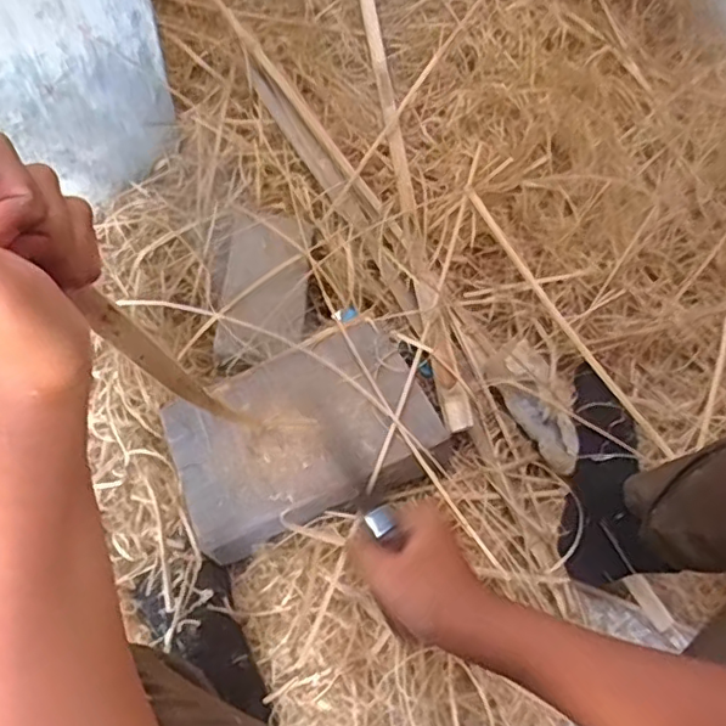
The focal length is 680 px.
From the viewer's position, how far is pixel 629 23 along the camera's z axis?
97.8 centimetres

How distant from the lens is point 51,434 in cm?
26.8

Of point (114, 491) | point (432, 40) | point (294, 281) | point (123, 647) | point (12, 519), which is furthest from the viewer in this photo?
point (432, 40)

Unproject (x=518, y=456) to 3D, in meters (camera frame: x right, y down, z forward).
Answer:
(0.182, 0.109, 0.802)

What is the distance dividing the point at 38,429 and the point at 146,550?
20.70 inches

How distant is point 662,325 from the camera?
83.8 cm

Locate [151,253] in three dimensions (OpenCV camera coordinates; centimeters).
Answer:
(-27.0, -14.0, 85.9)

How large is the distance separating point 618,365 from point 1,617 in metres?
0.752

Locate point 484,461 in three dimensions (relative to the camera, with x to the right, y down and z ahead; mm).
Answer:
(138, 112, 780)

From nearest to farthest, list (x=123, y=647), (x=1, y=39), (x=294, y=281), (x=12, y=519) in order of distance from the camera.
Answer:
1. (x=12, y=519)
2. (x=123, y=647)
3. (x=1, y=39)
4. (x=294, y=281)

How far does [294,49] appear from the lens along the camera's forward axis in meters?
1.027

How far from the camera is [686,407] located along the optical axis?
0.836 metres

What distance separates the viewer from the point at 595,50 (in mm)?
895

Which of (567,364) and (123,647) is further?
(567,364)

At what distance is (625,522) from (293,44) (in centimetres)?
82.9

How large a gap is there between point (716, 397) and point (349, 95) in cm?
65.6

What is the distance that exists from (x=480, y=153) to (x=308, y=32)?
1.306 feet

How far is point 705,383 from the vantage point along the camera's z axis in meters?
0.839

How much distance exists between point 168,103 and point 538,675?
0.776m

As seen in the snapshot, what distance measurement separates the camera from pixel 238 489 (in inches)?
27.63

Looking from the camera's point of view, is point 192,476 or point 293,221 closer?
point 192,476

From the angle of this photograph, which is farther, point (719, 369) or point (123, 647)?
point (719, 369)

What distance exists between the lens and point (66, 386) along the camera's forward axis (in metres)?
0.269
